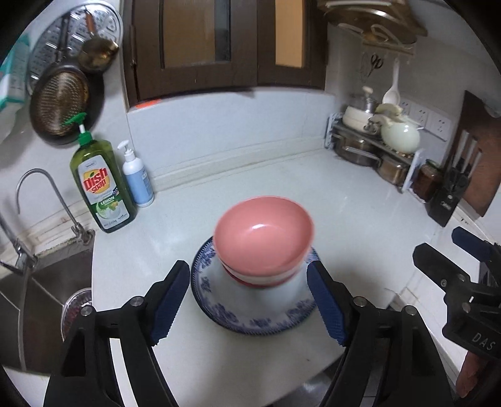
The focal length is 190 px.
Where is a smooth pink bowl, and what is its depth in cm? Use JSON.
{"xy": [263, 236], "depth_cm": 28.3}
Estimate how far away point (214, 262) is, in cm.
32.5
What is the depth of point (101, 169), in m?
0.308
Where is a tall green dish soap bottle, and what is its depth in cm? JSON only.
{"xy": [101, 185], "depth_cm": 32.3}
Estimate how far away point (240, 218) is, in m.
0.281
